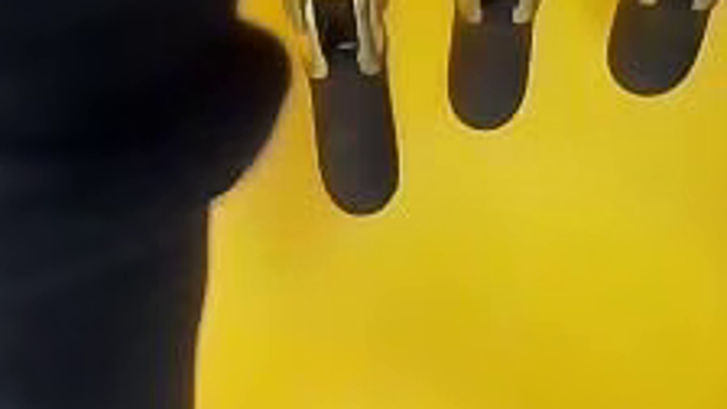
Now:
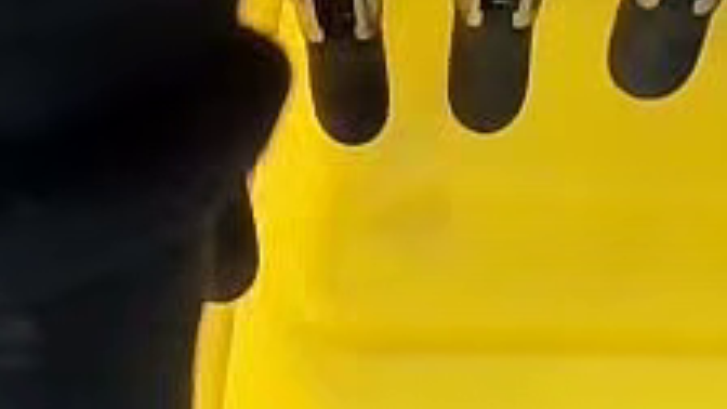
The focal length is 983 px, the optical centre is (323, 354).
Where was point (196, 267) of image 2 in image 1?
on the gripper
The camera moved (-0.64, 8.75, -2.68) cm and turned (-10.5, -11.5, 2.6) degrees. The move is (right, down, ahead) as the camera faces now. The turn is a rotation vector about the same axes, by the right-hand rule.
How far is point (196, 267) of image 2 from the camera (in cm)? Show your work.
Same point in image 1: it moves with the camera, so can't triangulate
Estimated depth: about 6.2 cm
